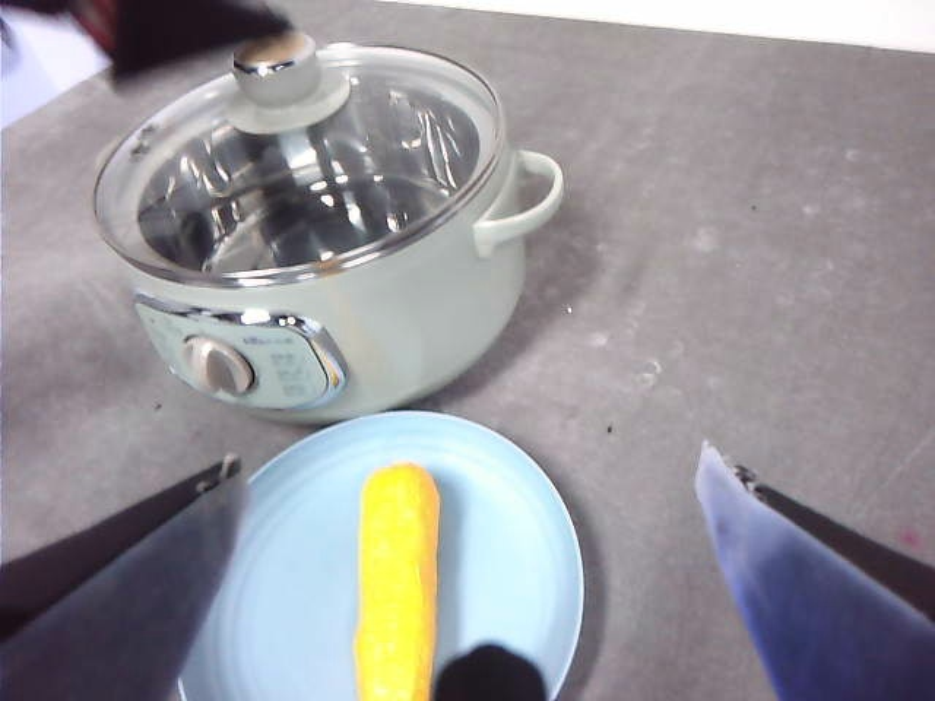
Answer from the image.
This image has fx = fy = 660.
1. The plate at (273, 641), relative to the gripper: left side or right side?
Left, as far as I can tell.
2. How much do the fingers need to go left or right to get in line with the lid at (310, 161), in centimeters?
It's 12.4 centimeters to the left.
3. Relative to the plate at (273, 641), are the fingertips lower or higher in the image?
In the image, the fingertips appear higher than the plate at (273, 641).
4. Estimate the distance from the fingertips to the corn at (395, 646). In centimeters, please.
19.7 centimeters in a straight line.
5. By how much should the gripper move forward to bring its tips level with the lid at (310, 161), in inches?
Close to 15.3 inches.
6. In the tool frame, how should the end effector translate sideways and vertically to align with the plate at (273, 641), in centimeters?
Shift 10.2 centimeters to the left and 18.3 centimeters down.
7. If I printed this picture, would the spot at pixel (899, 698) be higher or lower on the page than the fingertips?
The spot at pixel (899, 698) is lower in the picture.
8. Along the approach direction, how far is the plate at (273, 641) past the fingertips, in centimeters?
13.9 centimeters forward.
